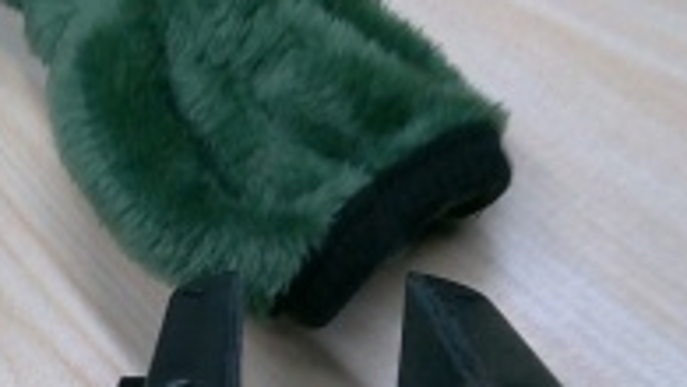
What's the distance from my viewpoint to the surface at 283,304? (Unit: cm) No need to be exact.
Close to 11 centimetres.
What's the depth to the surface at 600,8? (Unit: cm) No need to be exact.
Somewhere near 16 centimetres.
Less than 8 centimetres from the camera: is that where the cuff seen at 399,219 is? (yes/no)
no
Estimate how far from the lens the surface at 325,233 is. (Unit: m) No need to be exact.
I'd say 0.11 metres.
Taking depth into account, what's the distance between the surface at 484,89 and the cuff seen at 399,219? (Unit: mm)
My estimate is 55 millimetres.
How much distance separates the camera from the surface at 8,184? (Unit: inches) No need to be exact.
About 6 inches from the camera.
